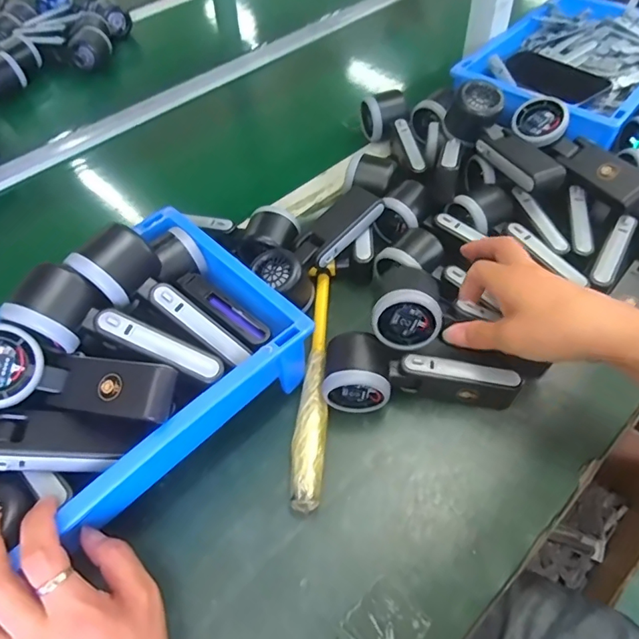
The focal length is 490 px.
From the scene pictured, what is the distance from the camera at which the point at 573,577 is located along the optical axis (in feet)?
2.995

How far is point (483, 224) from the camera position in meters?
0.508

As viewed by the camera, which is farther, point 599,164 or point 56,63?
point 56,63

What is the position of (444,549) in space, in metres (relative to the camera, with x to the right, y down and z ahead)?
(0.095, 0.174, 0.368)

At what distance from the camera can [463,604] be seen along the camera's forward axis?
348 millimetres

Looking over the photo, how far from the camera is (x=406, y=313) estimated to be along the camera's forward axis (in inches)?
16.11

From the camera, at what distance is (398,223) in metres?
0.530

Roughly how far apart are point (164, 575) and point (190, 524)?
0.040m

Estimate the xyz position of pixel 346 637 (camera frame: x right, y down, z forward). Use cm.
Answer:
(1.9, 22.4, 34.1)

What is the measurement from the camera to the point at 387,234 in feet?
1.836

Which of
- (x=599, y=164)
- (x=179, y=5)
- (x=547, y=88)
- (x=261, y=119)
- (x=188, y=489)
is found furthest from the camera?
(x=261, y=119)

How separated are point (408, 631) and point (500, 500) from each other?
0.119 metres

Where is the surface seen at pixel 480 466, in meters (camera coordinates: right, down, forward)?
(0.134, 0.122, 0.403)

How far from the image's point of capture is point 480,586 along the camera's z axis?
0.354m

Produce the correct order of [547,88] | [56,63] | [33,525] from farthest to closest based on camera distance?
[56,63] > [547,88] > [33,525]

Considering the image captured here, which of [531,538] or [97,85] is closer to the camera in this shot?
[531,538]

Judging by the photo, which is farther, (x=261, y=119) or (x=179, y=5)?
(x=261, y=119)

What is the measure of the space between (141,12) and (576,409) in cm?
120.3

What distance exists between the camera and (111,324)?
36.1cm

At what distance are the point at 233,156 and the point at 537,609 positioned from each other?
1314 millimetres

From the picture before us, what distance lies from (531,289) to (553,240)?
162mm

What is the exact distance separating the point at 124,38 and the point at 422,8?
113.8 cm

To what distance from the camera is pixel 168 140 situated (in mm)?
1384
